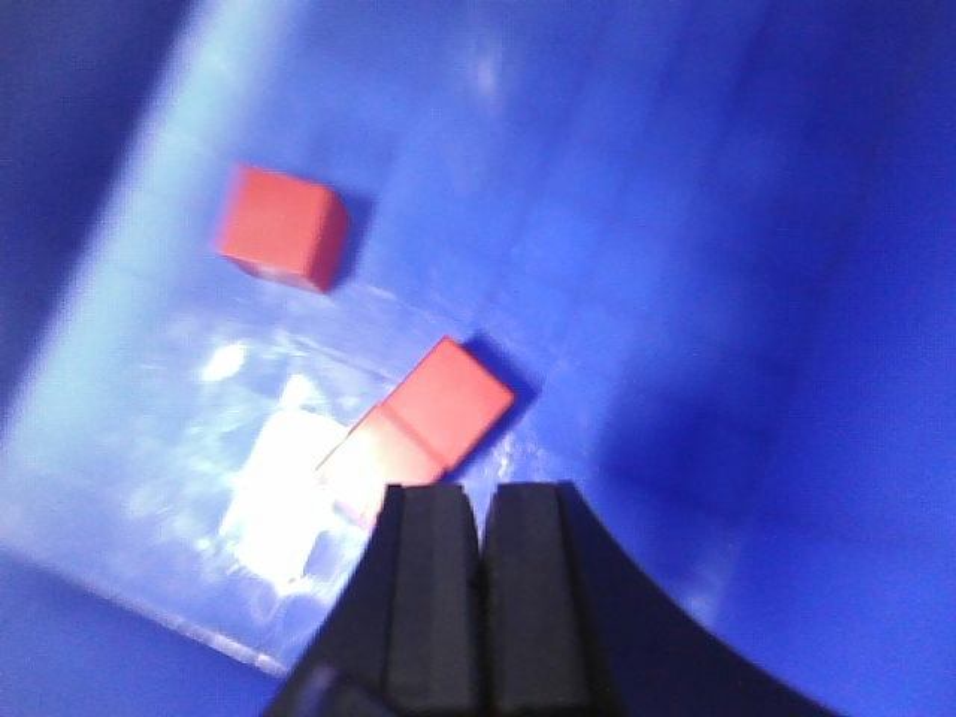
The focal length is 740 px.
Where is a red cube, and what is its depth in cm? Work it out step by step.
Pixel: (284, 230)
Edge pixels: (226, 214), (342, 244)
Span in pixels = sqrt((342 - 226)^2 + (244 - 214)^2) = 120 px
Actual span: about 4.8 cm
Depth = focal length * actual span / span in pixels = 740 * 4.8 / 120 = 29.6 cm
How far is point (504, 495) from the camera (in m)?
0.105
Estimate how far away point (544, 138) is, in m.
0.342
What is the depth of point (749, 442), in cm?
30.8
